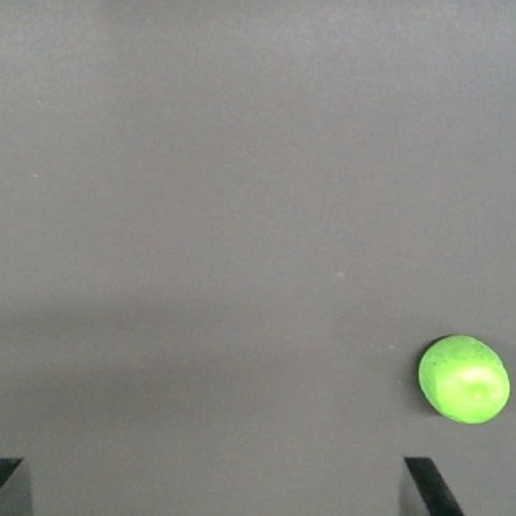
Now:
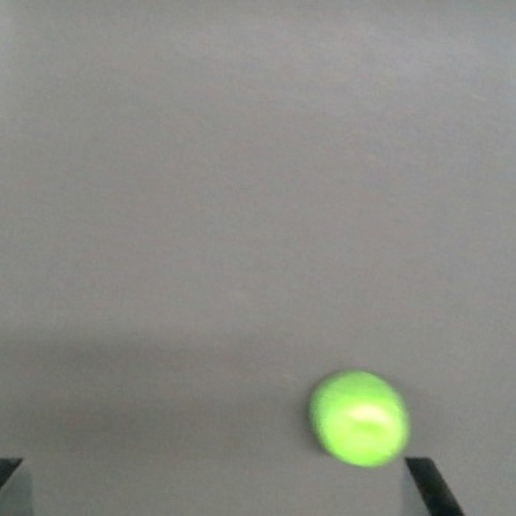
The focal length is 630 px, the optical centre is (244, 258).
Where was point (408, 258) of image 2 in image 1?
[498, 225]
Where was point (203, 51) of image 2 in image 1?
[289, 45]
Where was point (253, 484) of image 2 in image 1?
[364, 448]
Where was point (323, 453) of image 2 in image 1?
[433, 414]
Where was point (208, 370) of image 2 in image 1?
[315, 348]
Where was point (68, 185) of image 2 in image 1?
[170, 186]
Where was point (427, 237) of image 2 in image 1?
[515, 204]
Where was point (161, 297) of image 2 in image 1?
[266, 284]
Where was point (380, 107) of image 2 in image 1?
[463, 83]
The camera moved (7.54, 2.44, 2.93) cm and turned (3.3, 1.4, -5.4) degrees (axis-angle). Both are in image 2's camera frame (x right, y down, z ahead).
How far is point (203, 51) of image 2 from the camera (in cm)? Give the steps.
Match in image 1: (289, 45)
Lens distortion: small
Corrected for the turn = (289, 45) rotated by (-3.3, -1.4, 5.4) degrees = (291, 89)
Shift in x = 291 - 203 = 88 px
Pixels from centre = 291 - 244 = 47 px
Depth = (focal length * move right - pixels from centre * move ahead) / shift = (630 * 7.54 - 47 * 2.93) / 88 = (4750.2 - 137.71) / 88 = 4612.49 / 88 = 52.4 cm
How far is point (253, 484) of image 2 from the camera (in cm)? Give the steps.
Match in image 1: (364, 448)
Lens distortion: small
Corrected for the turn = (364, 448) rotated by (-3.3, -1.4, 5.4) degrees = (330, 497)
Shift in x = 330 - 253 = 77 px
Pixels from centre = 330 - 244 = 86 px
Depth = (focal length * move right - pixels from centre * move ahead) / shift = (630 * 7.54 - 86 * 2.93) / 77 = (4750.2 - 251.98) / 77 = 4498.22 / 77 = 58.4 cm
